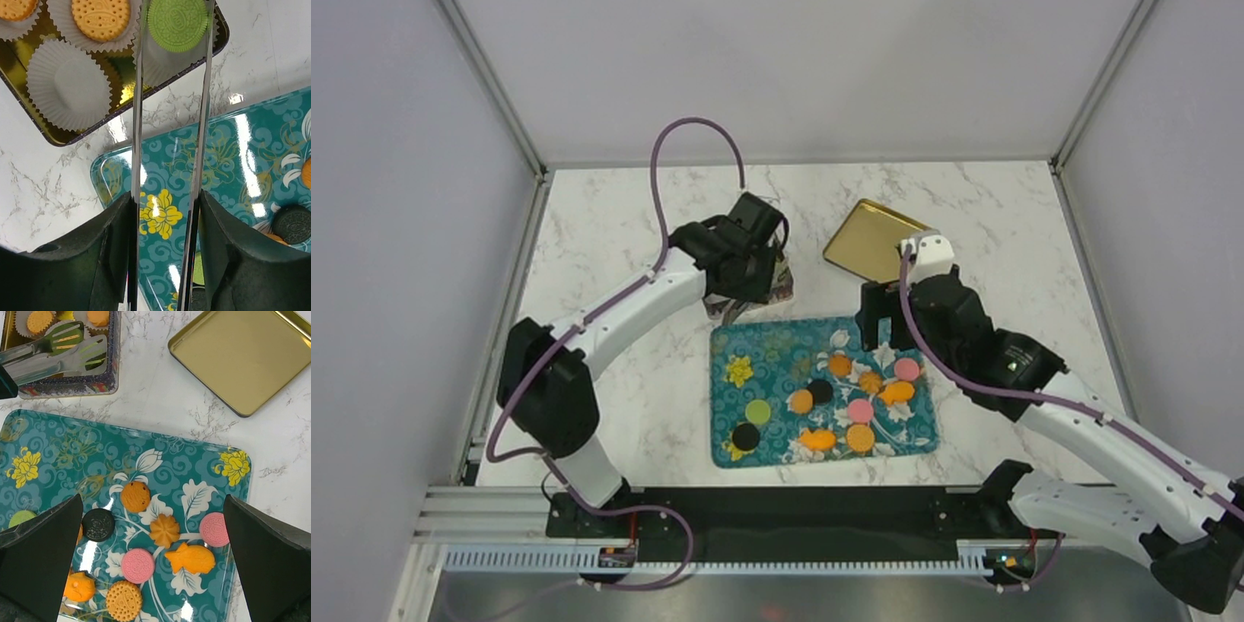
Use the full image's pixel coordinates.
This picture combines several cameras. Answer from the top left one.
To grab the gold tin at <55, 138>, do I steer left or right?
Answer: left
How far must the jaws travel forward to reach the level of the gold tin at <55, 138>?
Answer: approximately 8.0 cm
